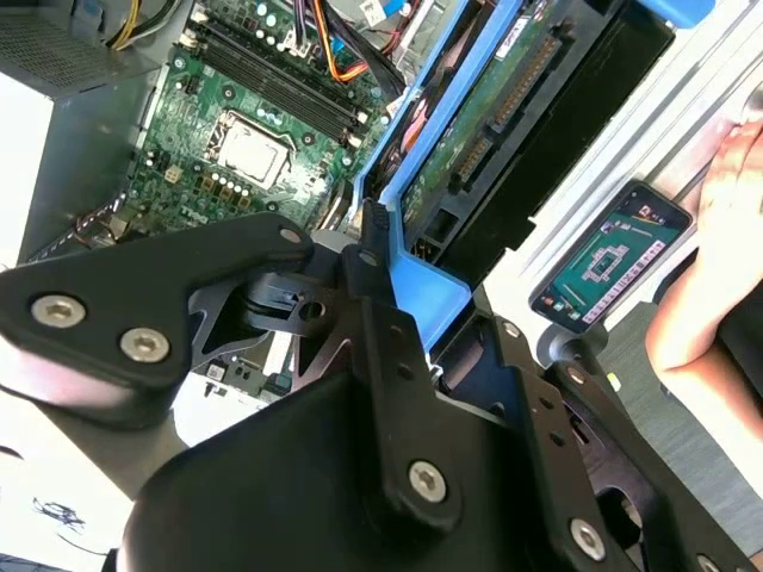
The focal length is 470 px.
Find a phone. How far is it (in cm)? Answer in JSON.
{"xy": [639, 225], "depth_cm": 45.9}
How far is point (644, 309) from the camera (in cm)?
153.7
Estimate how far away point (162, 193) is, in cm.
44.1
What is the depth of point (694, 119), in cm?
42.0
